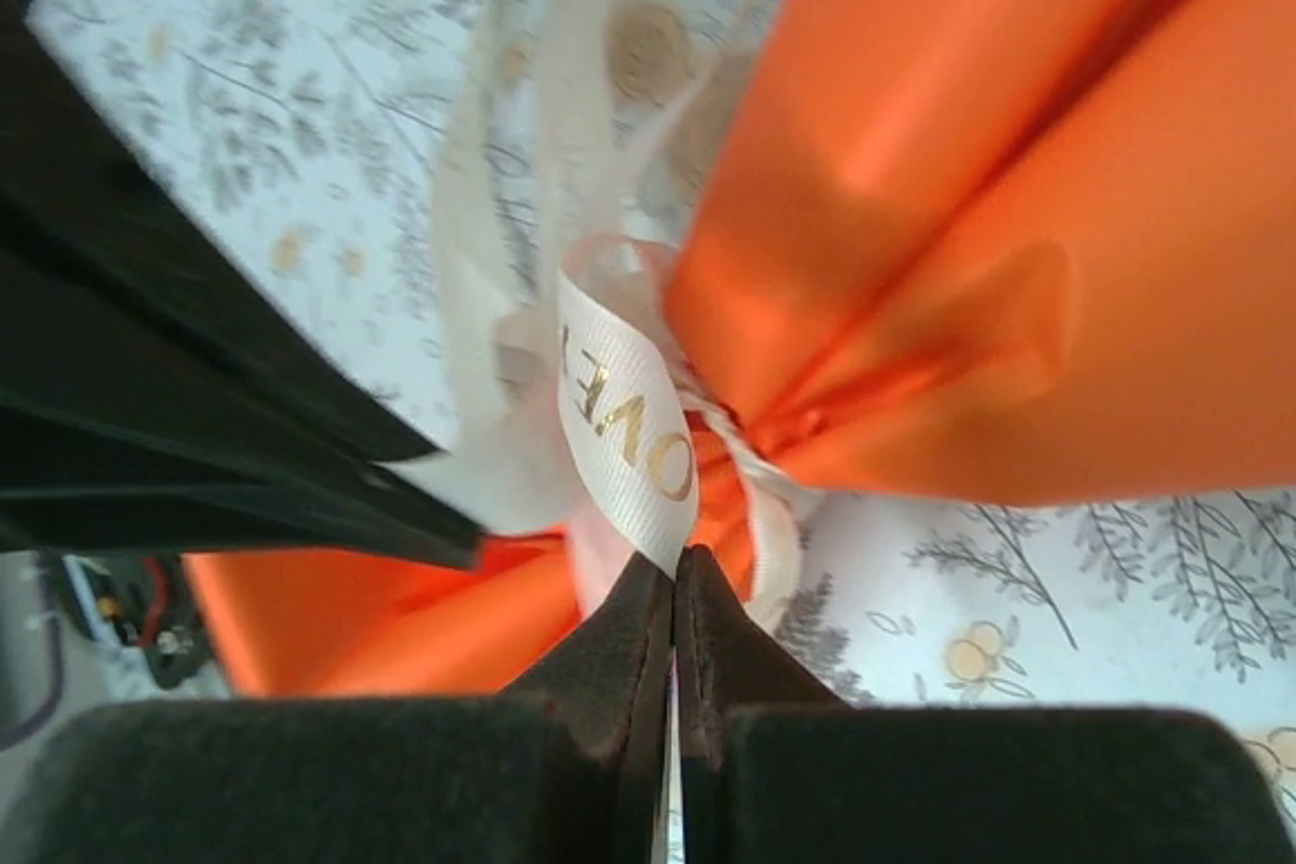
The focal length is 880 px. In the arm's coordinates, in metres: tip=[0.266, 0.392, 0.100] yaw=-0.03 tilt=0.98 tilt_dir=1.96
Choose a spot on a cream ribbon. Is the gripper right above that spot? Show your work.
Cream ribbon: at (585, 448)
Where the gripper would land: (805, 533)
Gap right in the image ≈ -0.004 m
Gap up in the image ≈ 0.019 m
Image right, in the arm's axes = (cos(yaw), sin(yaw)) = (cos(-0.03), sin(-0.03)) = (1.000, -0.030)
Image up, in the arm's axes = (-sin(yaw), cos(yaw)) = (0.030, 1.000)
Move = gap right · image right + gap up · image up = -0.004 · (1.000, -0.030) + 0.019 · (0.030, 1.000) = (-0.003, 0.019) m
New position = tip + move = (0.266, 0.392) + (-0.003, 0.019) = (0.263, 0.411) m
Length of the move = √((-0.003)² + 0.019²) = 0.019 m
Lined up (within 0.02 m)? 0.019 < 0.02, so yes
